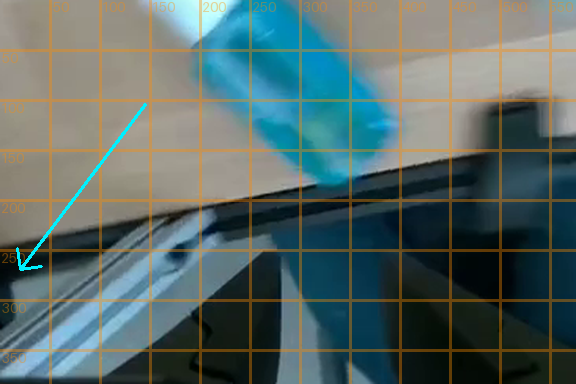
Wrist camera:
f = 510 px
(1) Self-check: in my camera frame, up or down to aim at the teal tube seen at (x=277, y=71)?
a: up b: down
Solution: a
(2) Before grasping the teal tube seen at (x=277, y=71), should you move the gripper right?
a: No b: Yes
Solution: a
